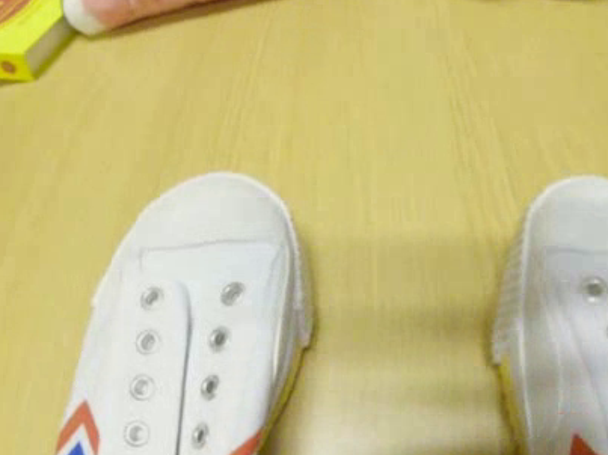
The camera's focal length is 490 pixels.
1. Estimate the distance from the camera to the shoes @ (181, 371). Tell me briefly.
The shoes @ (181, 371) are at a depth of 0.154 m.
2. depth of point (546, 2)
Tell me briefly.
The depth at point (546, 2) is 0.337 m.
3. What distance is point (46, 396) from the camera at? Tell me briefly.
The z-distance from the camera to point (46, 396) is 0.198 m.
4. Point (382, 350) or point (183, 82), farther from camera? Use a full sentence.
Between point (382, 350) and point (183, 82), the greater distance from the camera belongs to point (183, 82).
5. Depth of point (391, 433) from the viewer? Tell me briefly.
The depth of point (391, 433) is 0.164 m.
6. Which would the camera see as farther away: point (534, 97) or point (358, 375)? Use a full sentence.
Of point (534, 97) and point (358, 375), the one farther from the camera is point (534, 97).
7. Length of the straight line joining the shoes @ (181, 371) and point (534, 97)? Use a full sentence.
The estimated distance from point (534, 97) to the shoes @ (181, 371) is 0.262 m.
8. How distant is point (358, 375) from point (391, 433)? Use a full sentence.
A straight line from point (391, 433) to point (358, 375) would be 0.030 m long.
